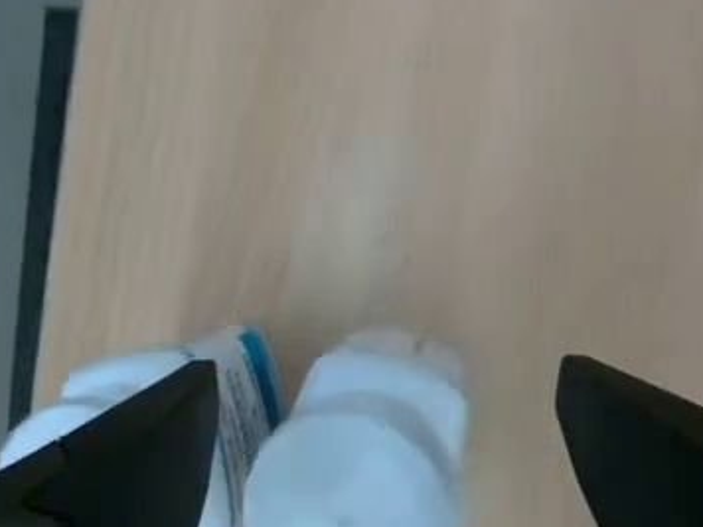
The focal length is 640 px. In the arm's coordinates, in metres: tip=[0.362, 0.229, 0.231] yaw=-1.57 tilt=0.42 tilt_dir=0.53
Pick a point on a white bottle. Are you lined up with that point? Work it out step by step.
White bottle: pixel (354, 484)
Spot straight below the gripper: (403, 369)
Gap right in the picture ≈ -0.006 m
Gap up in the picture ≈ -0.018 m
Picture right, in the arm's axes = (cos(yaw), sin(yaw)) = (cos(-1.57), sin(-1.57)) = (0.001, -1.000)
Picture up, in the arm's axes = (-sin(yaw), cos(yaw)) = (1.000, 0.001)
Move = gap right × picture right + gap up × picture up = -0.006 × (0.001, -1.000) + (-0.018) × (1.000, 0.001) = (-0.018, 0.006) m
Target = tip + move = (0.362, 0.229) + (-0.018, 0.006) = (0.344, 0.235) m
Distance to move = √((-0.018)² + 0.006²) = 0.019 m
Lined up (within 0.02 m)? 0.019 < 0.02, so yes
